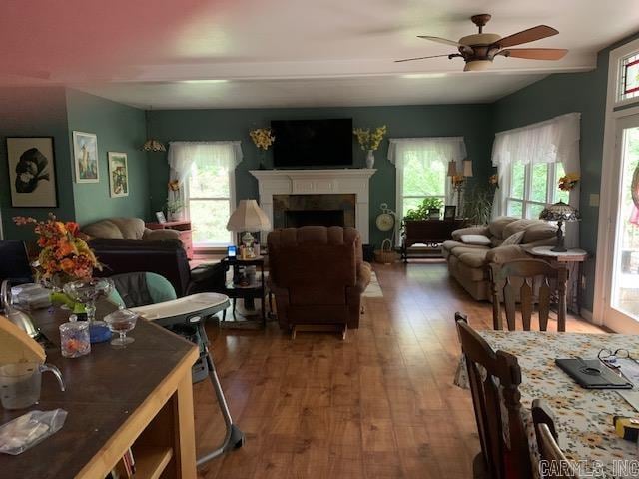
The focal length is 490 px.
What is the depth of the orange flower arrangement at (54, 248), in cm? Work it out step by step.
Endpoints: (13, 218), (102, 270)
Actual span ≈ 37.5 cm
Span in the image = √((102 - 13)² + (270 - 218)²) = 103 px
Distance from the camera = focal length · actual span / span in the image = 490 · 37.5 / 103 = 178.4 cm
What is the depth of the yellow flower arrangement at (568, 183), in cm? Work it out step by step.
Endpoints: (558, 181), (579, 181)
Actual span ≈ 20.9 cm
Span in the image = 579 - 558 = 21 px
Distance from the camera = focal length · actual span / span in the image = 490 · 20.9 / 21 = 487.7 cm
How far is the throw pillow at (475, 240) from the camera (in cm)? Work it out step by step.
Endpoints: (460, 238), (490, 241)
Actual span ≈ 41.6 cm
Span in the image = √((490 - 460)² + (241 - 238)²) = 30 px
Distance from the camera = focal length · actual span / span in the image = 490 · 41.6 / 30 = 679.5 cm
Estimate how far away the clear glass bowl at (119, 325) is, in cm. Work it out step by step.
Endpoints: (121, 309), (121, 347)
Actual span ≈ 13.6 cm
Span in the image = 347 - 309 = 38 px
Distance from the camera = focal length · actual span / span in the image = 490 · 13.6 / 38 = 175.4 cm
